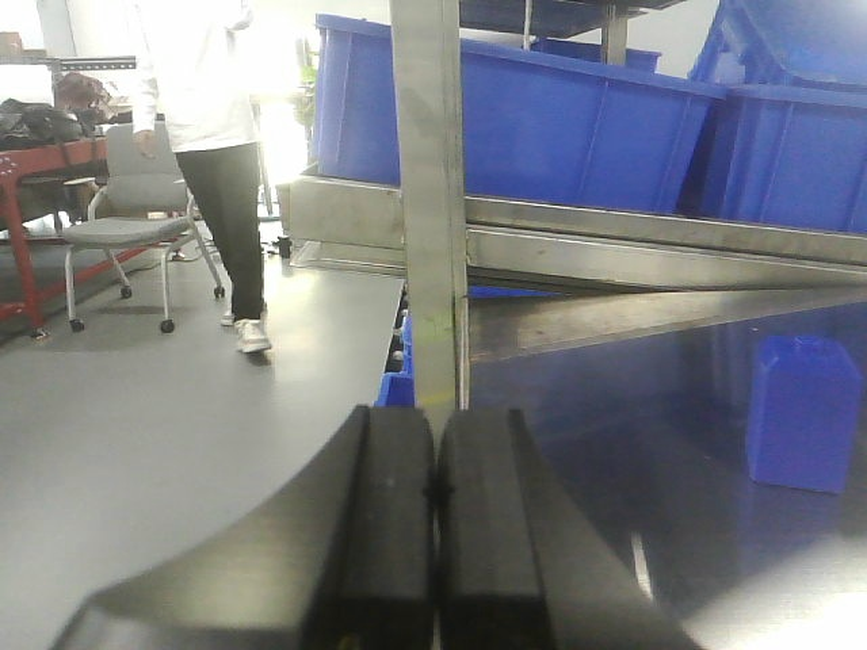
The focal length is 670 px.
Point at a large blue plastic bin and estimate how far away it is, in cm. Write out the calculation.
Location: (787, 165)
Edges: (783, 223), (796, 88)
Size in pixels = sqrt((796 - 783)**2 + (223 - 88)**2) = 136 px
Real size ~ 14.6 cm
Depth = focal length * real size / size in pixels = 670 * 14.6 / 136 = 71.9 cm
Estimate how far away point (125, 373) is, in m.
2.345
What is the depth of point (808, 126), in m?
0.726
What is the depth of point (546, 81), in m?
0.758
